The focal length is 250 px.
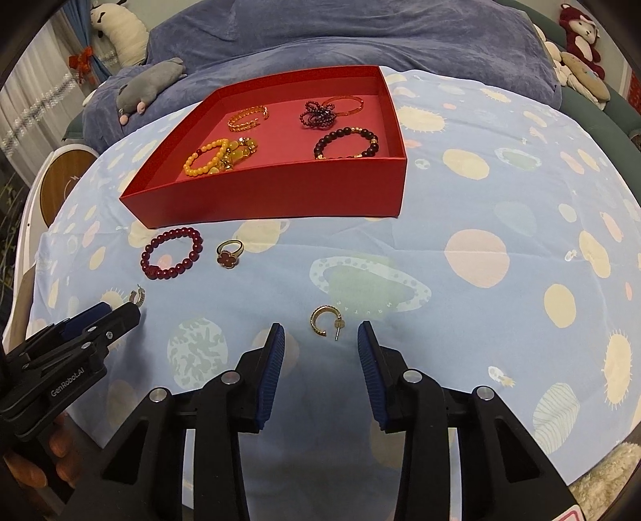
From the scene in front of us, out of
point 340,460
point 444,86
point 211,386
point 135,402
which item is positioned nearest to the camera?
point 211,386

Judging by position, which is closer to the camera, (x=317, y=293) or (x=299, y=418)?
(x=299, y=418)

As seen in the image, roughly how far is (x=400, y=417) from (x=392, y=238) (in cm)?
11.7

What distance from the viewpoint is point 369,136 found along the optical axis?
213 millimetres

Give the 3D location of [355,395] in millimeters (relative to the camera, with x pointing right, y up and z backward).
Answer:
(17, -65, -116)

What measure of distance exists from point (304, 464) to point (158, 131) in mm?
577

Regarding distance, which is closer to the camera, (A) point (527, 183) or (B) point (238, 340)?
(B) point (238, 340)

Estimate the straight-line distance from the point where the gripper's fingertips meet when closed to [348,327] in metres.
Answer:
0.015

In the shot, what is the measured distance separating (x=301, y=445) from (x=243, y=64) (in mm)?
1127

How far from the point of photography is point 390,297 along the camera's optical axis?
0.139 metres

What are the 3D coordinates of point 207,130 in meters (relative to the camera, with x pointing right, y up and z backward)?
(-0.158, 0.192, -0.279)

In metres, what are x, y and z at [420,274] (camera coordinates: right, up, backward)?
(0.060, -0.003, -0.142)

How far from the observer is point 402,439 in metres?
0.100

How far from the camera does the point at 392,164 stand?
125mm

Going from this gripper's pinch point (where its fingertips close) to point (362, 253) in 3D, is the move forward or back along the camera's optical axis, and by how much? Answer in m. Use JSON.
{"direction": "forward", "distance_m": 0.027}

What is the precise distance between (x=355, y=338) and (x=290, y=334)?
0.120 ft

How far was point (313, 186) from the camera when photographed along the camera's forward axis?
14.8cm

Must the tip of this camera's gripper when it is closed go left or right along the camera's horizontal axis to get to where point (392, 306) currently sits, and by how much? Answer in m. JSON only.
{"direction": "right", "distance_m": 0.039}

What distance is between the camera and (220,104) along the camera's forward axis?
0.292 meters

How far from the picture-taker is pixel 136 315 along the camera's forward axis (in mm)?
142

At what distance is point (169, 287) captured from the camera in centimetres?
16.8

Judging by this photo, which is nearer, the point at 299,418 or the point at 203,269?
the point at 299,418

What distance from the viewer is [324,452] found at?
4.03 inches

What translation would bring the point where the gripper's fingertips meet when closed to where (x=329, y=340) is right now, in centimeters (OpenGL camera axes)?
(0.3, -0.2, -0.3)

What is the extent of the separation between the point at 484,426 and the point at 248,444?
11.7 cm

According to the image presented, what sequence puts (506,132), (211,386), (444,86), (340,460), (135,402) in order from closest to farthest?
(211,386) → (340,460) → (135,402) → (506,132) → (444,86)

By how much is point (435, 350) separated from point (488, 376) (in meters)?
0.038
